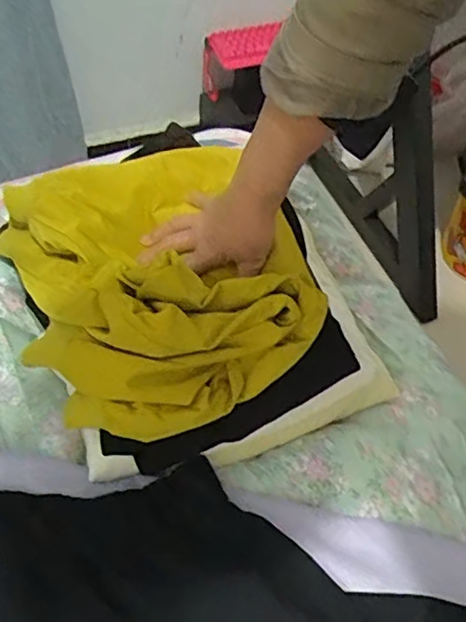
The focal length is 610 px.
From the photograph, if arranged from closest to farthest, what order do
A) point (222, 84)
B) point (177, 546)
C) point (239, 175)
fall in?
point (177, 546)
point (239, 175)
point (222, 84)

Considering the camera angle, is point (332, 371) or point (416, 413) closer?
point (332, 371)

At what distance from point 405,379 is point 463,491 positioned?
0.13 metres

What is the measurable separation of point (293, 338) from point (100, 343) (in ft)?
0.51

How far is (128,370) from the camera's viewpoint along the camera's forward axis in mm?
464

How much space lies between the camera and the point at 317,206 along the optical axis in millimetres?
741

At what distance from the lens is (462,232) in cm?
133.8

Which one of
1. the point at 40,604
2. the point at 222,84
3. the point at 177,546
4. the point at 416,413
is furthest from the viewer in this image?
the point at 222,84

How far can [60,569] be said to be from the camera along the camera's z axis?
17.74 inches

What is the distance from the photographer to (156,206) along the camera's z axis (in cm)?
60.8

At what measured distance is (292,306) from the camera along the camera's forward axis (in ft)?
1.62

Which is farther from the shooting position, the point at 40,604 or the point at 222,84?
the point at 222,84

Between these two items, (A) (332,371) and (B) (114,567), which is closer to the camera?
(B) (114,567)

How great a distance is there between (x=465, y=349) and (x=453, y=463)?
2.939 feet

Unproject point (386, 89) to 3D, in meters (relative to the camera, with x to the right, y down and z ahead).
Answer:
(0.107, -0.155, 0.431)

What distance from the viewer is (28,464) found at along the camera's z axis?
527 mm

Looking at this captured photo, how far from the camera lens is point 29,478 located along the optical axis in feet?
1.70

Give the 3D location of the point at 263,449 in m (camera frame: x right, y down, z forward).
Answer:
(0.029, 0.131, 0.576)

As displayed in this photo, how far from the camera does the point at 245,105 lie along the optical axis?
4.675 ft

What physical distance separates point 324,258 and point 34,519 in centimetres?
41.3

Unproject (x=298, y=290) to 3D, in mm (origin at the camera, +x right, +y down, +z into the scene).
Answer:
(54, -17, 504)

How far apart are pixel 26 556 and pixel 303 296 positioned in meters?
0.29

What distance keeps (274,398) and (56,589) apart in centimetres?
22.4
